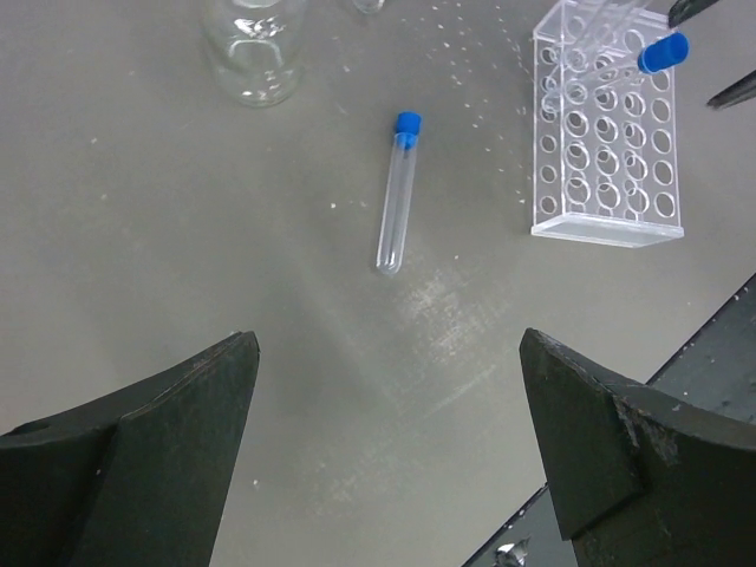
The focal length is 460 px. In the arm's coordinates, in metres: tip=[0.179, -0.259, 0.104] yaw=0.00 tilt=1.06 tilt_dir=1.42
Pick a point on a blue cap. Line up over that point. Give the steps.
Blue cap: at (670, 50)
Where the gripper would land: (343, 351)
Error right in the image ≈ 0.121 m
Error up in the image ≈ 0.122 m
Image right, in the arm's axes = (cos(yaw), sin(yaw)) = (cos(0.00), sin(0.00)) = (1.000, 0.000)
Image up, in the arm's axes = (-sin(yaw), cos(yaw)) = (0.000, 1.000)
Move = error right * image right + error up * image up = 0.121 * (1.000, 0.000) + 0.122 * (0.000, 1.000) = (0.121, 0.122) m
New position = tip + move = (0.179, -0.259) + (0.121, 0.122) = (0.300, -0.137) m
Distance to move = sqrt(0.121^2 + 0.122^2) = 0.172 m
Lined up to begin with (within 0.02 m)? 0.172 >= 0.02, so no
